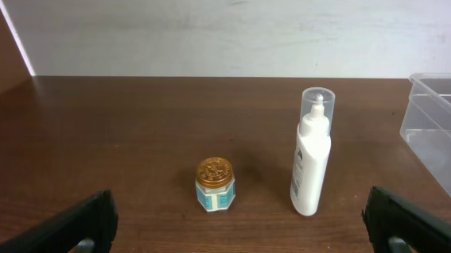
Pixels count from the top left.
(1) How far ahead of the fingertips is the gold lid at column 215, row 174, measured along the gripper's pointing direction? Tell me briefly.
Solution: 0.145 m forward.
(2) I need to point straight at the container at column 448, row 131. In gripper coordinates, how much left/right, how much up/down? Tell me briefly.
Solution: Go 0.250 m to the right and 0.087 m down.
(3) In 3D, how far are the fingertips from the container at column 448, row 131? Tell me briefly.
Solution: 0.331 m, roughly.
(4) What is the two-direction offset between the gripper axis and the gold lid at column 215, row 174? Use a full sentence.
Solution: It's 0.030 m to the left and 0.109 m down in the gripper's frame.
